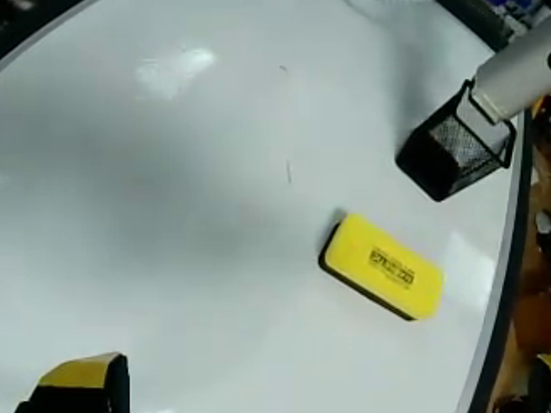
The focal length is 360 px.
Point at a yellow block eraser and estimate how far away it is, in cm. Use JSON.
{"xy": [363, 255], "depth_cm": 28.6}
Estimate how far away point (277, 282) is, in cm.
27.1
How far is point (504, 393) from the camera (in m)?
1.267
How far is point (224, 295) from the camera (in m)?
0.250
